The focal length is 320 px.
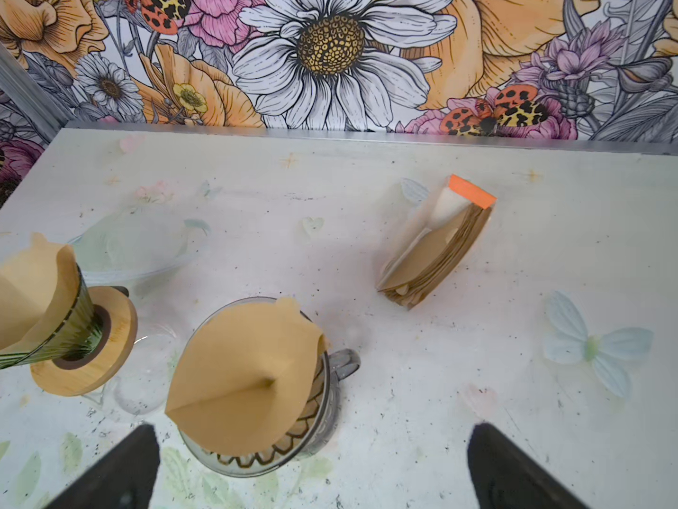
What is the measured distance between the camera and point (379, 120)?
57.6cm

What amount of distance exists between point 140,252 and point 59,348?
0.257 metres

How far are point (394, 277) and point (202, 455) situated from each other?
0.888 feet

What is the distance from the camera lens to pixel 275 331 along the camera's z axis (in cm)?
23.0

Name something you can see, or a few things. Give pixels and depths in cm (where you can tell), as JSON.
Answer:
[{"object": "clear ribbed glass dripper", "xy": [295, 443]}, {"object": "brown paper cone filter", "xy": [247, 382], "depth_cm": 25.6}]

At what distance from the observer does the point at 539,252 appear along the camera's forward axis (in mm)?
445

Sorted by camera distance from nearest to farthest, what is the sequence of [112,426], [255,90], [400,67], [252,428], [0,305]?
[252,428] < [0,305] < [112,426] < [400,67] < [255,90]

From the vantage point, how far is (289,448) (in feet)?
0.624

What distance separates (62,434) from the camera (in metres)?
0.359

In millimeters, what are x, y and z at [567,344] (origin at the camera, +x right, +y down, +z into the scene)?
(260, 97, 387)

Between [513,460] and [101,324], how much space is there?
1.145 feet

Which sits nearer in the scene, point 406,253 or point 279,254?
point 406,253

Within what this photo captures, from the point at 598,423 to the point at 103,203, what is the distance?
2.458ft

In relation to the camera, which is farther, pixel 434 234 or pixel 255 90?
pixel 255 90

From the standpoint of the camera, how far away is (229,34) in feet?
1.581

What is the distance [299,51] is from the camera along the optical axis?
490mm

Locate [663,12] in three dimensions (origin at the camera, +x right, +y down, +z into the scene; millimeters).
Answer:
(368, -260, 404)

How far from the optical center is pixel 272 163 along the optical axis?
1.802 feet
